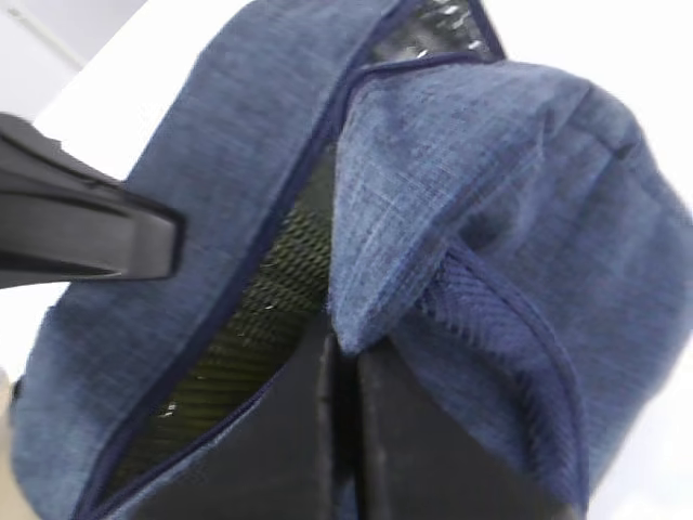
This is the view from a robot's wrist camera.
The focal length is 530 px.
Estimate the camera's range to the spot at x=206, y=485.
Approximately 6.1 centimetres.
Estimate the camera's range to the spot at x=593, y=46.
Approximately 36.5 centimetres.
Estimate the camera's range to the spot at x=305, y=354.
Approximately 9.7 centimetres.
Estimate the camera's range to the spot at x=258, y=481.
Approximately 6.3 centimetres.
